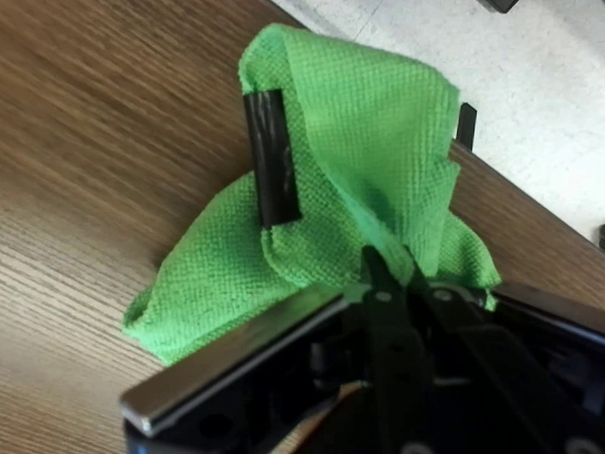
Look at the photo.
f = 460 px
How much more depth does the spot at column 517, row 249 have than the black strip at column 272, row 158?
The depth of the spot at column 517, row 249 exceeds that of the black strip at column 272, row 158 by 3.7 cm.

Is the brown table at column 36, row 183 less than 30 cm out from the lens?
Yes.

Report the depth value at the spot at column 208, row 296.
Relative to the camera, the spot at column 208, row 296 sits at a depth of 18.8 cm.

distance from camera to the spot at column 215, row 250?
The camera is separated from the spot at column 215, row 250 by 18.5 cm.

distance the spot at column 268, row 152 and the brown table at column 36, row 183
The real-world distance between the spot at column 268, row 152 and the brown table at column 36, row 183 is approximately 9.9 cm.

